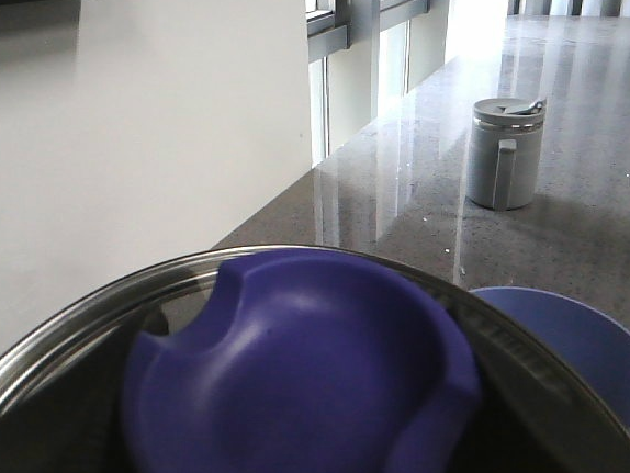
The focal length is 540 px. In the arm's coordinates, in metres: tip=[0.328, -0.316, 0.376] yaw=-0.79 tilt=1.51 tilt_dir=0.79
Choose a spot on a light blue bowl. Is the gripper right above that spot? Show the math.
Light blue bowl: at (593, 344)
Going straight down, the gripper lands at: (298, 344)
Error right in the image ≈ 0.212 m
Error up in the image ≈ 0.242 m
Image right, in the arm's axes = (cos(yaw), sin(yaw)) = (cos(-0.79), sin(-0.79)) = (0.704, -0.710)
Image up, in the arm's axes = (-sin(yaw), cos(yaw)) = (0.710, 0.704)
Move = error right × image right + error up × image up = 0.212 × (0.704, -0.710) + 0.242 × (0.710, 0.704) = (0.321, 0.020) m
Target = tip + move = (0.328, -0.316) + (0.321, 0.020) = (0.649, -0.296) m
Length of the move = √(0.321² + 0.020²) = 0.322 m
Lined up (within 0.02 m)? 0.322 ≥ 0.02, so no
